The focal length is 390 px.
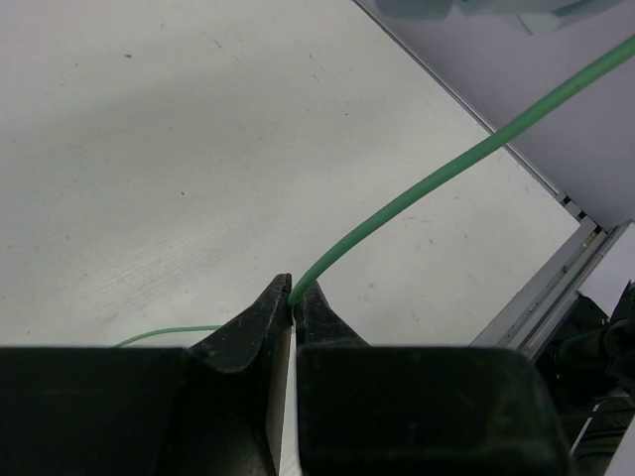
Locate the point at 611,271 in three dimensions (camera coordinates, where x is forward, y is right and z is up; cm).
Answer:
(49.9, 39.1, -3.8)

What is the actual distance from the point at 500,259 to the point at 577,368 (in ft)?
0.449

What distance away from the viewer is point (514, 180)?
0.534 m

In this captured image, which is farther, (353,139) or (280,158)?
(353,139)

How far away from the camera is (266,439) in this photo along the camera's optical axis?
0.230 feet

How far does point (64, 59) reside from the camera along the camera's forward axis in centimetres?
41.8

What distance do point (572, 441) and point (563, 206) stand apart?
0.346 metres

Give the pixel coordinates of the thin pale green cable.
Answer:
(446,169)

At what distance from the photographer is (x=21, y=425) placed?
0.102 feet

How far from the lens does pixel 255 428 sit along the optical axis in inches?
2.48

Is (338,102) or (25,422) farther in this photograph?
(338,102)

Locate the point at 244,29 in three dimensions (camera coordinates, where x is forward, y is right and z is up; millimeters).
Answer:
(524, -89, 288)

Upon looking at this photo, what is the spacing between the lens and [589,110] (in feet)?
1.713

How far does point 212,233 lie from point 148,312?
0.093 meters

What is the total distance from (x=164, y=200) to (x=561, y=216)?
0.506 metres

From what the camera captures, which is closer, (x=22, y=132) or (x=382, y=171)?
(x=22, y=132)

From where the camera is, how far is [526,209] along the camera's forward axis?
20.16 inches

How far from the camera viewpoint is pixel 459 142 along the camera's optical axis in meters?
0.540
